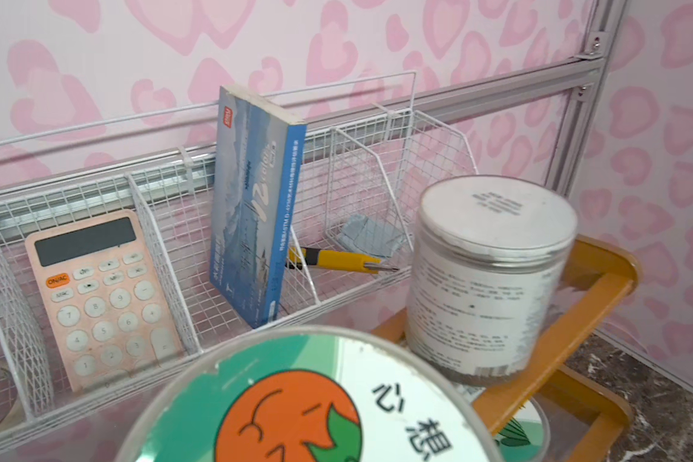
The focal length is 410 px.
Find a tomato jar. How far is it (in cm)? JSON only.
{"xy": [493, 226], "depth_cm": 21.8}
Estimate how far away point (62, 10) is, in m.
0.308
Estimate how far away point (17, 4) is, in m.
0.294
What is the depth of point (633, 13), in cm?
58.5
